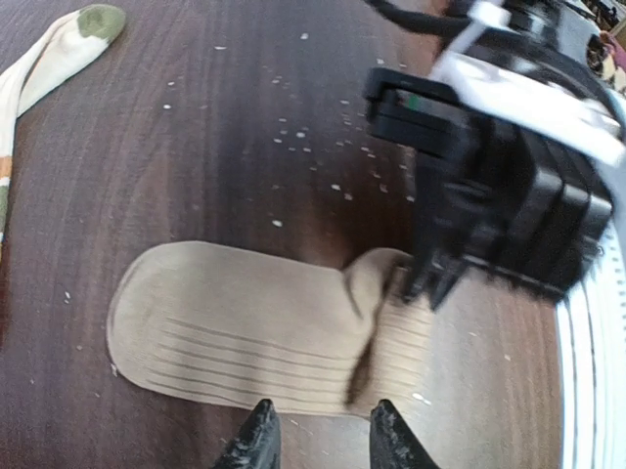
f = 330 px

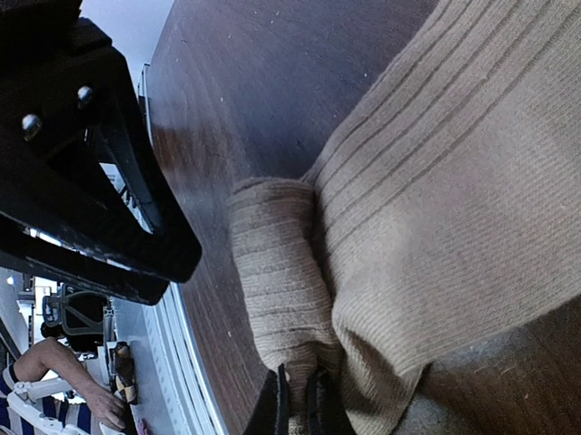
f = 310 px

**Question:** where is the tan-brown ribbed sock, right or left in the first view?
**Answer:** left

